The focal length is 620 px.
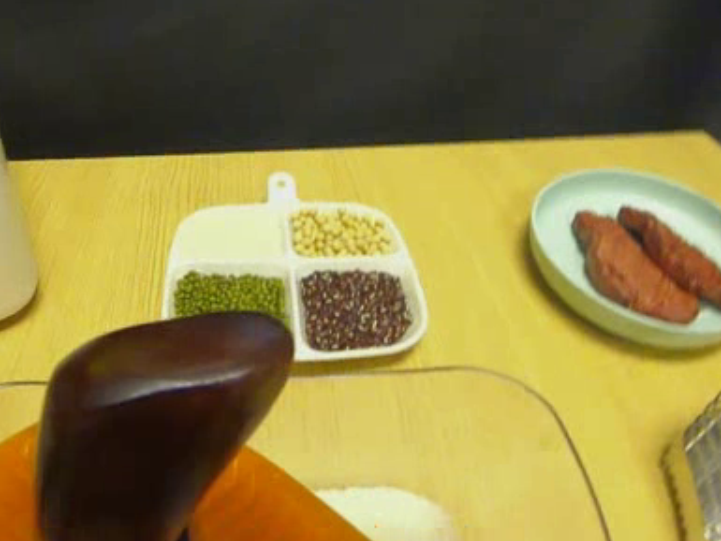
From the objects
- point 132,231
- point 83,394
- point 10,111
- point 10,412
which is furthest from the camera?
point 10,111

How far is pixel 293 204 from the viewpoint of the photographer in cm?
44.9

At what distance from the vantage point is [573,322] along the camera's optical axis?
0.386 meters

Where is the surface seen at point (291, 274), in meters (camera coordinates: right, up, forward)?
(-0.044, -0.002, 0.383)

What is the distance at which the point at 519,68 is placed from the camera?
0.662 meters

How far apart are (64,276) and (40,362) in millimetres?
86

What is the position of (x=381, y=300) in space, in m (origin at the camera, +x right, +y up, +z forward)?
(0.013, -0.021, 0.375)

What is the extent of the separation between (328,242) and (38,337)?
0.201 m

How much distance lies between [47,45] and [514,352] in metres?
0.511

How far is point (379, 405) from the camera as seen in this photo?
1.048ft

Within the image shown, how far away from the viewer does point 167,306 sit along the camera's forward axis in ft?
1.129

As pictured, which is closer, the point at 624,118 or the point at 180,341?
the point at 180,341

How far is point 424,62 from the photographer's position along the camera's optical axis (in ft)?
2.064

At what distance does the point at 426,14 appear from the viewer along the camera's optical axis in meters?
0.595

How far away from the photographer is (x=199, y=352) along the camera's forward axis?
66 mm

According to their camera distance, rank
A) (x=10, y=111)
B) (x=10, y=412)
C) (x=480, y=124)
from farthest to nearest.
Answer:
1. (x=480, y=124)
2. (x=10, y=111)
3. (x=10, y=412)

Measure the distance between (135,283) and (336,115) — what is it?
35.9 cm

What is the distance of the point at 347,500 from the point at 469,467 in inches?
3.00

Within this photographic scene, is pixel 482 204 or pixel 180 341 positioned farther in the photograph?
pixel 482 204

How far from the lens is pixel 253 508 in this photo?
0.339 feet

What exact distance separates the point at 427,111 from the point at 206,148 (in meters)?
0.256

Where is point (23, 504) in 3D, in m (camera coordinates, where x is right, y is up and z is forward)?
(-0.055, -0.052, 0.091)
